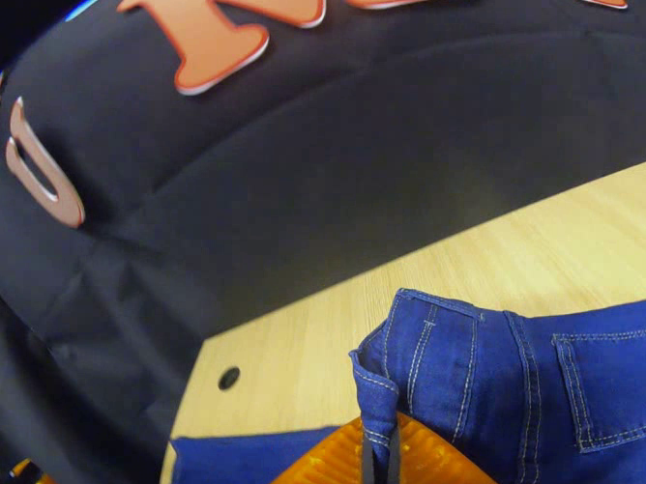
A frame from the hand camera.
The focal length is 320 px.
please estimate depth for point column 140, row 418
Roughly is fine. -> 61 centimetres
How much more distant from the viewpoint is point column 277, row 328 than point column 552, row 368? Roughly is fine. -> 35 centimetres
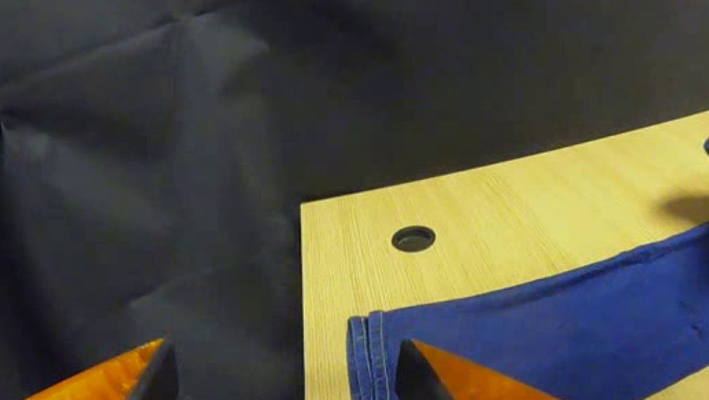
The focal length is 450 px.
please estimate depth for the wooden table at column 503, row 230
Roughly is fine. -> 53 centimetres
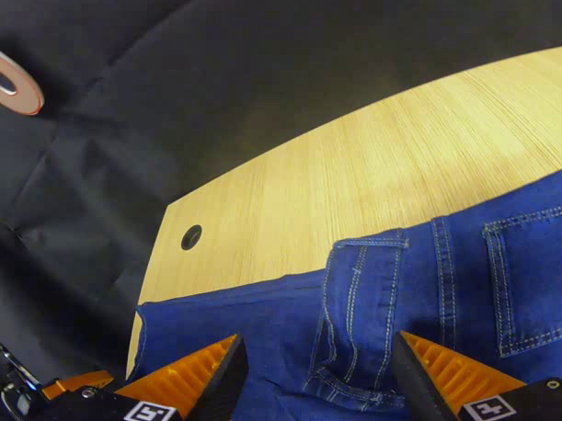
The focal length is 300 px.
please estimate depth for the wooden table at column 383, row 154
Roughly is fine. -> 36 centimetres
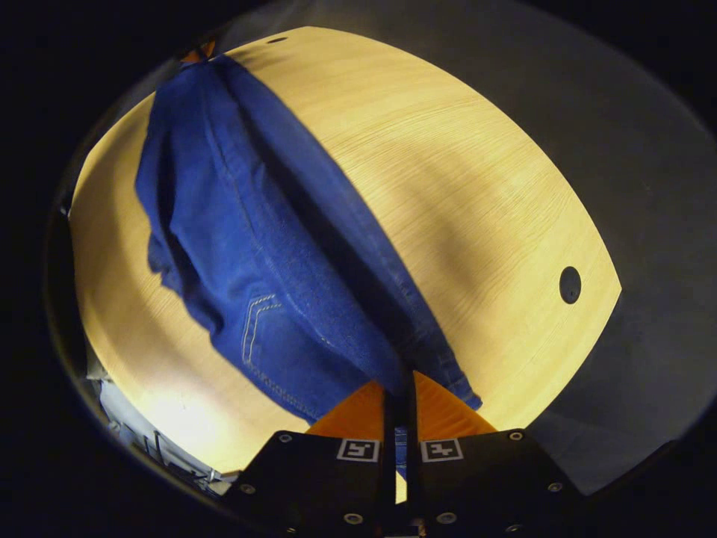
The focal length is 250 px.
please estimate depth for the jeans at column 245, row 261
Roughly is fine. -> 17 centimetres
